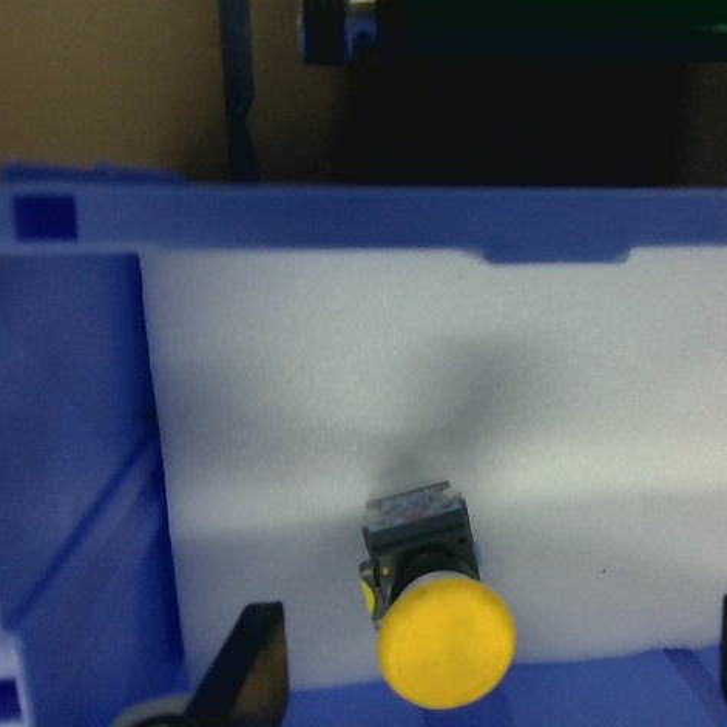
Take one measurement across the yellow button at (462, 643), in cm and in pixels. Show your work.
True size ~ 3.8 cm
Edges: (378, 643), (514, 643)
Size in pixels = 514 - 378 = 136 px
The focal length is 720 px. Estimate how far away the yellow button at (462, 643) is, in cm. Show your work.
Distance = focal length * true size / size in pixels = 720 * 3.8 / 136 = 20.1 cm
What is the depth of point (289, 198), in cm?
13.2
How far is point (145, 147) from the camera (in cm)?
25.7
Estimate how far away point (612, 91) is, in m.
0.28
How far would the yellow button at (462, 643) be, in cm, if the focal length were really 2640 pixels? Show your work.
Distance = focal length * true size / size in pixels = 2640 * 3.8 / 136 = 73.8 cm
